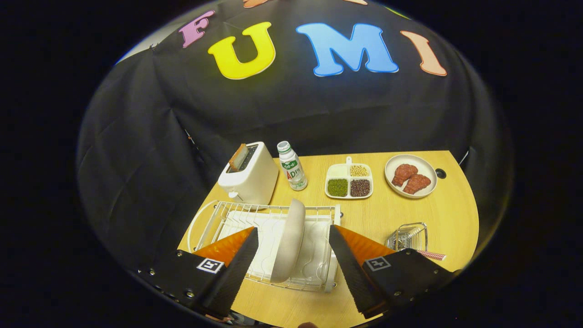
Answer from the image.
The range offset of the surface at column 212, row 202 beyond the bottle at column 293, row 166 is 124 millimeters.
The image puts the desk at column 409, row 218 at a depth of 314 millimeters.
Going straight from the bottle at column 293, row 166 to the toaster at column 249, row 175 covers 131 millimeters.
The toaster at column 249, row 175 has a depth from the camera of 411 millimeters.
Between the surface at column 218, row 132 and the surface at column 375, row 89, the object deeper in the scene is the surface at column 218, row 132.
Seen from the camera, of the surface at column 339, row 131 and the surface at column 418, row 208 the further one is the surface at column 339, row 131.
